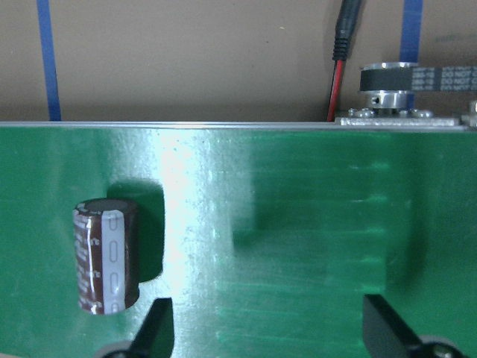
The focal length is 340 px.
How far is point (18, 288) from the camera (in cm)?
21.6
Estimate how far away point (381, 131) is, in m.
0.148
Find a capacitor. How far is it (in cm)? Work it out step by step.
Location: (106, 245)
Endpoints: (105, 198), (107, 314)
Size in pixels = sqrt((107 - 105)**2 + (314 - 198)**2) = 116 px
Physical size ~ 6.0 cm
Distance = focal length * physical size / size in pixels = 340 * 6.0 / 116 = 17.6 cm
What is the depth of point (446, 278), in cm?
15.8
